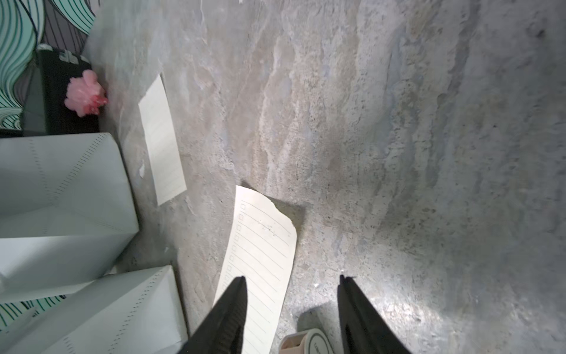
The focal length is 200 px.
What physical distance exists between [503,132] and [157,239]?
0.335 m

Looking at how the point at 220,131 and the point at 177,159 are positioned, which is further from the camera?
the point at 177,159

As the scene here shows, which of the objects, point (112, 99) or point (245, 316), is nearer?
point (245, 316)

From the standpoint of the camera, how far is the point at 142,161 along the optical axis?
274 mm

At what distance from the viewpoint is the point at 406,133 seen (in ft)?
0.366

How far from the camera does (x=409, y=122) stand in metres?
0.111

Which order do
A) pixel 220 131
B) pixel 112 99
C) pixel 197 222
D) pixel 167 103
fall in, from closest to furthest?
1. pixel 220 131
2. pixel 197 222
3. pixel 167 103
4. pixel 112 99

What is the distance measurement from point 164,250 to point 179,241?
0.036 meters

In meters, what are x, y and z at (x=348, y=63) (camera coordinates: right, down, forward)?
(0.039, -0.067, 0.128)

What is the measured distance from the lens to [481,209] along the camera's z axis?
0.313ft

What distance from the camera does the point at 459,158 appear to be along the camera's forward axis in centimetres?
10.0

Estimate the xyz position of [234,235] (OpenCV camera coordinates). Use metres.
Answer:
(-0.049, 0.052, 0.182)

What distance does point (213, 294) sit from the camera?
201 millimetres

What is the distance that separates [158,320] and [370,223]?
0.798 feet

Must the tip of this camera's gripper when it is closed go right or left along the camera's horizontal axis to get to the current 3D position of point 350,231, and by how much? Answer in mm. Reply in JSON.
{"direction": "right", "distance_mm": 39}

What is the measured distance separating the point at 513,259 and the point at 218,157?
0.206 m

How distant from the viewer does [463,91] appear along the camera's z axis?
99 mm

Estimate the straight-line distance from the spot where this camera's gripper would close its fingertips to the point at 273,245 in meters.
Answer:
0.065

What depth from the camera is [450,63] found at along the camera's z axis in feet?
0.333

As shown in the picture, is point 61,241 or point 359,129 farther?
point 61,241

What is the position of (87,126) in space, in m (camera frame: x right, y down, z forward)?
(-0.357, -0.080, 0.352)

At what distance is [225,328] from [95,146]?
0.355 m

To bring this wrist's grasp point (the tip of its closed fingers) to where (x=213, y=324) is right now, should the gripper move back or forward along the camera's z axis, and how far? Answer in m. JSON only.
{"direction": "back", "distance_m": 0.028}

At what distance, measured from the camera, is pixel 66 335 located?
0.167 metres

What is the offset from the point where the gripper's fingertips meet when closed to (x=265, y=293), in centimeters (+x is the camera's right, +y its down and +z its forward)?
(-1.9, 4.0, 6.9)

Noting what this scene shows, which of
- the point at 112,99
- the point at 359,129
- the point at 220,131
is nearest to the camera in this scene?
the point at 359,129

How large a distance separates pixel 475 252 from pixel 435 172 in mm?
39
